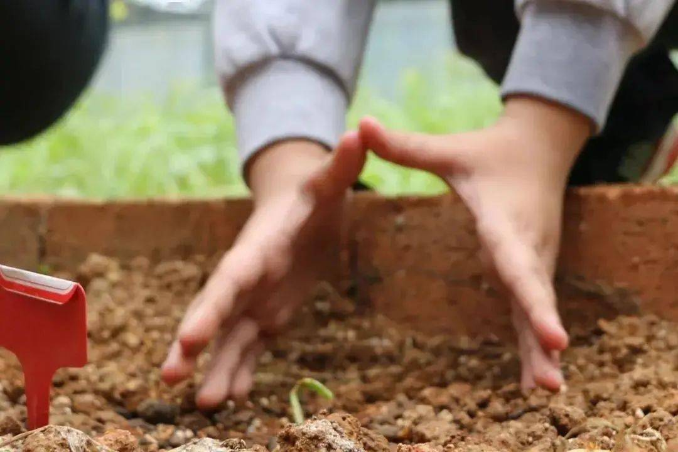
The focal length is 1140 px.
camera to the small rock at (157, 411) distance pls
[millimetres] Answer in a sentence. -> The small rock at (157, 411) lies at roughly 575 mm from the camera.
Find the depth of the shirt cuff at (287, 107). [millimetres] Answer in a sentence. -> From the viewpoint of this photo, the shirt cuff at (287, 107) is 707 mm away.
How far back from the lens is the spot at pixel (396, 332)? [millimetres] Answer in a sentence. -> The spot at pixel (396, 332) appears at a camera distance of 719 mm.
